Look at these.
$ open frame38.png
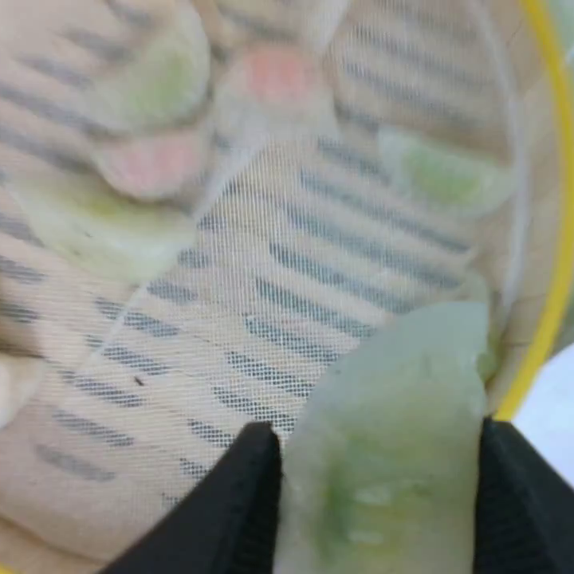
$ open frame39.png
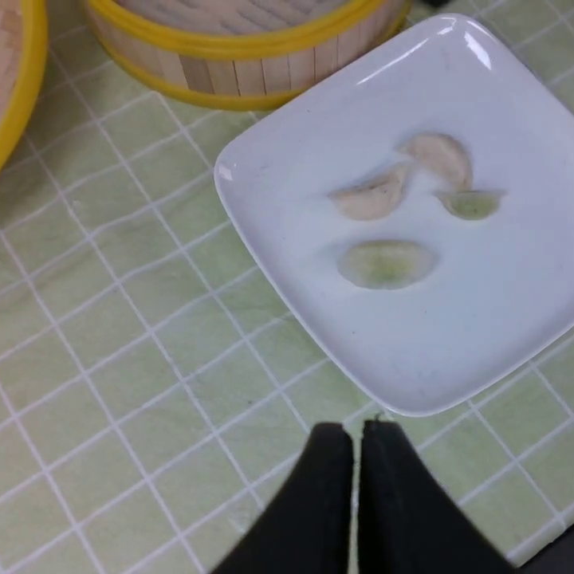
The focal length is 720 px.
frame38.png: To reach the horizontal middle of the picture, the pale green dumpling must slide right.
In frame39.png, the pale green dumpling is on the right.
